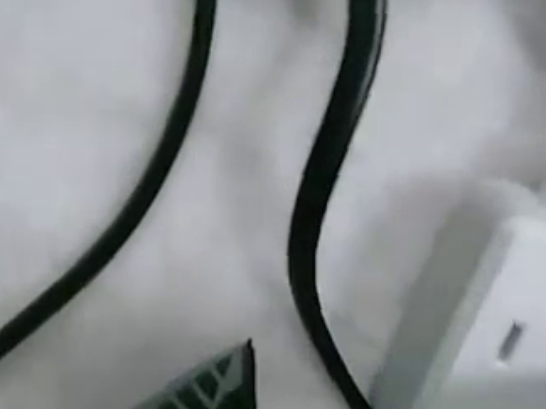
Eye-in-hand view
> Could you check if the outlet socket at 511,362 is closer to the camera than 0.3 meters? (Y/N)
Y
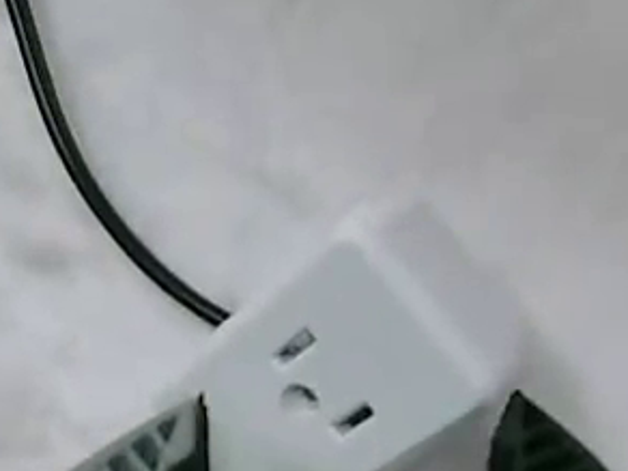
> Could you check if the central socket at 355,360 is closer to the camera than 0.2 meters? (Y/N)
Y
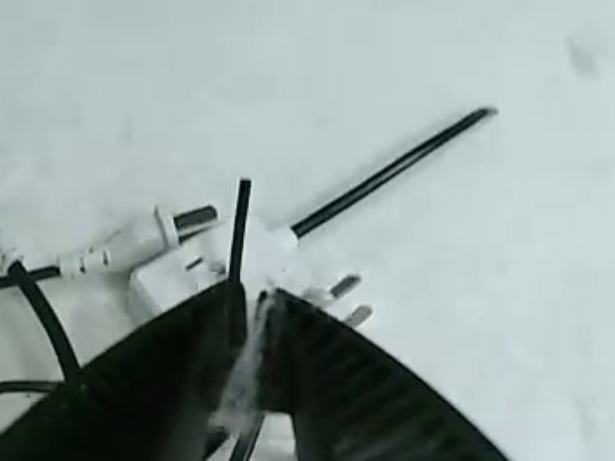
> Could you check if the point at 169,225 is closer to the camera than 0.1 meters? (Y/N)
N
